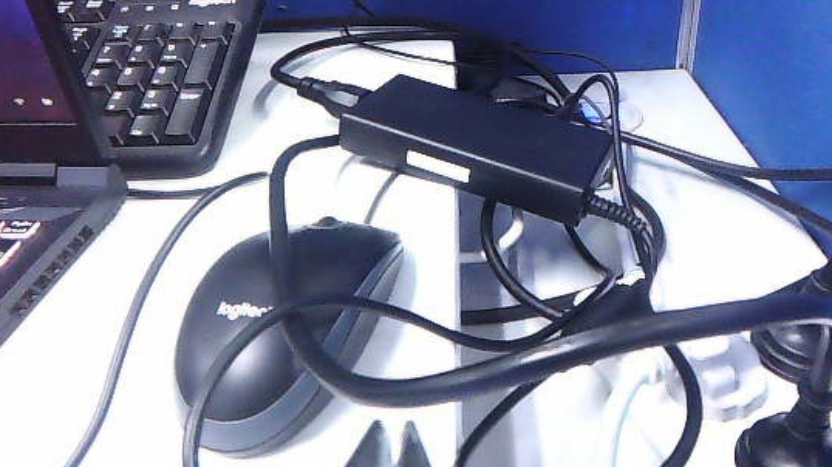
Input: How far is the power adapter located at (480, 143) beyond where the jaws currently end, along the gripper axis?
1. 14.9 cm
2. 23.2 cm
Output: 2. 23.2 cm
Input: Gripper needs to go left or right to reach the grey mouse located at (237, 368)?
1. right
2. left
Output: 2. left
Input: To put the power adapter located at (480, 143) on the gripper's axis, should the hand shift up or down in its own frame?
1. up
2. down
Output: 2. down
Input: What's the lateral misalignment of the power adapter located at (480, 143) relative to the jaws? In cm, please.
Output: right: 1.5 cm
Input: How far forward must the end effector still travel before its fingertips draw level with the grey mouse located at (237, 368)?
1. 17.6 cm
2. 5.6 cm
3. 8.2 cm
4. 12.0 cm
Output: 3. 8.2 cm
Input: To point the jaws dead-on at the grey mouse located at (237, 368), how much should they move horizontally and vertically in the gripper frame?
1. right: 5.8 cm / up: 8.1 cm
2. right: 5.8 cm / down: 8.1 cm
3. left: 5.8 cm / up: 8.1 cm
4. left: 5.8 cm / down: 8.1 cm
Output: 4. left: 5.8 cm / down: 8.1 cm
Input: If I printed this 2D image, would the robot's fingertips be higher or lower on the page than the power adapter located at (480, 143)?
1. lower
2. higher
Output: 1. lower
